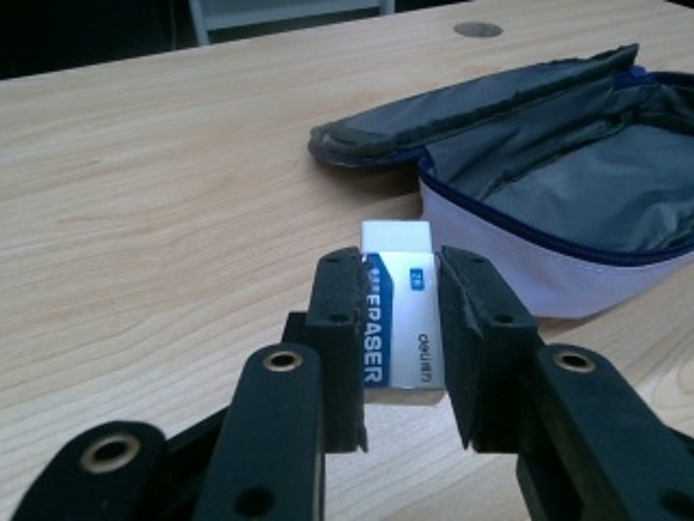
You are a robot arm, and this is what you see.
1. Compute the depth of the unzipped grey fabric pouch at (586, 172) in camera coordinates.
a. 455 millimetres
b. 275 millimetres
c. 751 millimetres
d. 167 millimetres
b
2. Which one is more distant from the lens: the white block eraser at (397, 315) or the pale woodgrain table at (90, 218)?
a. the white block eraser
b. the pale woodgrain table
b
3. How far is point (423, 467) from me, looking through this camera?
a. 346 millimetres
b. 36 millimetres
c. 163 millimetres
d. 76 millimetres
c
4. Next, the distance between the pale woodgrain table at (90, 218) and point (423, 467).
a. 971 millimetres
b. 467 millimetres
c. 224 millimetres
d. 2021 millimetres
c
